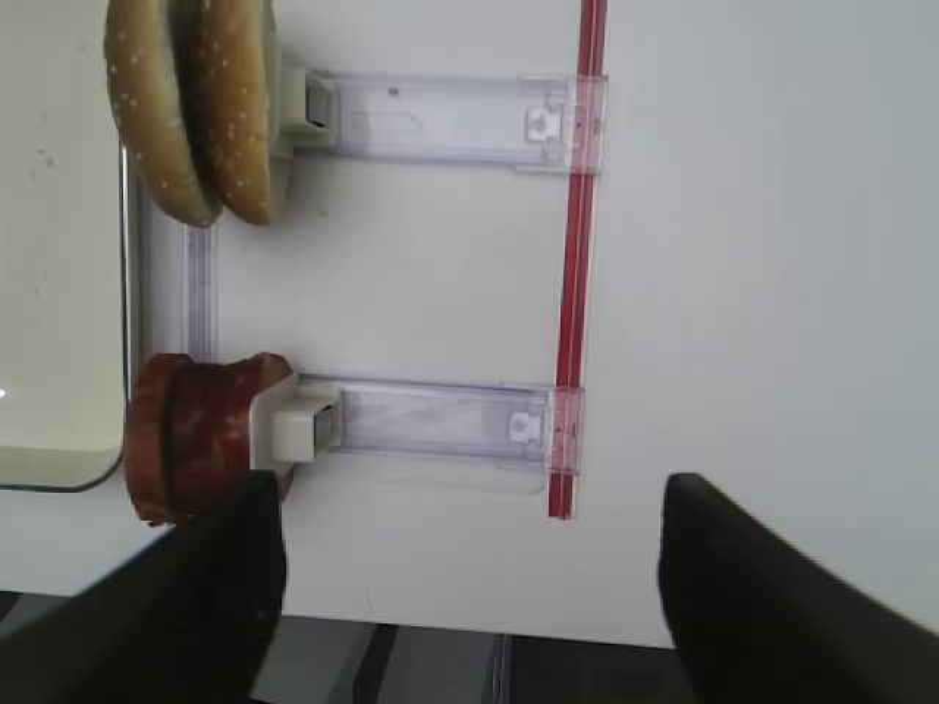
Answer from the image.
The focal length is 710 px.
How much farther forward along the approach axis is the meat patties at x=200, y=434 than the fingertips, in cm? 13 cm
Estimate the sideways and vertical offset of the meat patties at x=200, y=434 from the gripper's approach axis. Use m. left 0.10 m / down 0.06 m
